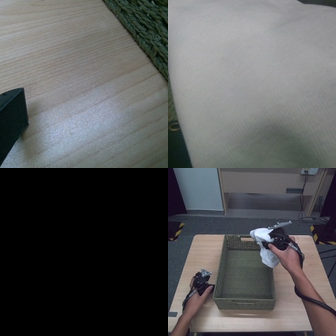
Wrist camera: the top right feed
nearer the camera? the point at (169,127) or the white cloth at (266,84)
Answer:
white cloth at (266,84)
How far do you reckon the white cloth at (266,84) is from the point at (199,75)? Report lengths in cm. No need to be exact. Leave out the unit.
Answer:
2
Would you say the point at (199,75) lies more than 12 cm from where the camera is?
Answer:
nope
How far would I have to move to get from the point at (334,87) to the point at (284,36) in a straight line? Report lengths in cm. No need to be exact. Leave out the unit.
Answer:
2
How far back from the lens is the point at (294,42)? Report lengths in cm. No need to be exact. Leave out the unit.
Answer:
6
